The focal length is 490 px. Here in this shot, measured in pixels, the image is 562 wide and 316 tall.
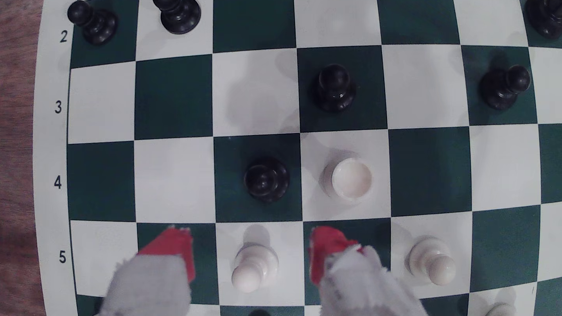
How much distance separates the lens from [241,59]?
20.7 centimetres

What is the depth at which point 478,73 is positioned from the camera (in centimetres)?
19.7

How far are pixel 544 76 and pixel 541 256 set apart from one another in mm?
85

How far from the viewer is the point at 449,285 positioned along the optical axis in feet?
0.63

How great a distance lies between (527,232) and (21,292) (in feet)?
0.83

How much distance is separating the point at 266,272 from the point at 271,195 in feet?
0.10

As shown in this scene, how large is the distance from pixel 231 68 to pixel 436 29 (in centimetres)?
9.4

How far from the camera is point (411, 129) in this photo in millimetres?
199

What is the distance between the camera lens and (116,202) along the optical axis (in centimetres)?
20.9

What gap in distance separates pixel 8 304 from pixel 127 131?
0.401 ft

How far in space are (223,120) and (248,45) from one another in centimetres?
3.5

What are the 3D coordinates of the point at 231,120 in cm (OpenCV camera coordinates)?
(-2.1, -1.6, 20.6)

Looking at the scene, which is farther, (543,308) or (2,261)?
(2,261)

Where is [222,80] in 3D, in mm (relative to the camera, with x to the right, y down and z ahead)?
(-25, -34, 207)

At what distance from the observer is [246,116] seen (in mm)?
206

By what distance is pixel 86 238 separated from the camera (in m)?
0.21

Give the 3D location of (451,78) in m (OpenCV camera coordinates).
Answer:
(0.075, -0.034, 0.198)

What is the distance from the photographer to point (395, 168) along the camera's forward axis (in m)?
0.20

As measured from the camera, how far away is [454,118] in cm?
19.7
